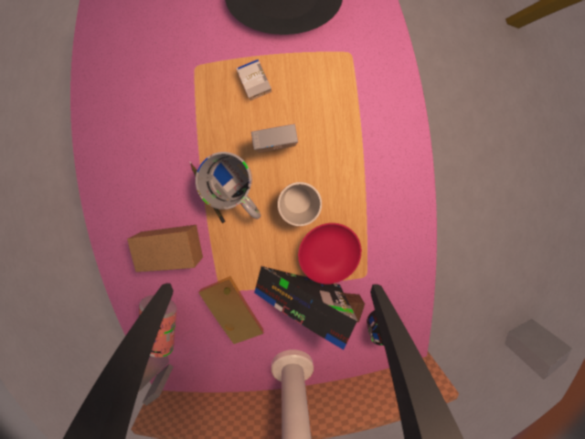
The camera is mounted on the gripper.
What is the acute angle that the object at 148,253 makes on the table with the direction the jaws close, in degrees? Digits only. 6
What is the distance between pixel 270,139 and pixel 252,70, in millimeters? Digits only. 137
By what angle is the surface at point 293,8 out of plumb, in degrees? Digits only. 90
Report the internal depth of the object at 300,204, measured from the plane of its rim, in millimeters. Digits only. 51
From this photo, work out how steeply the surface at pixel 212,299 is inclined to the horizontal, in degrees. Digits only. 0
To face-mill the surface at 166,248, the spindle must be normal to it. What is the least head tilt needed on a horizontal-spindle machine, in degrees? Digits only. 90
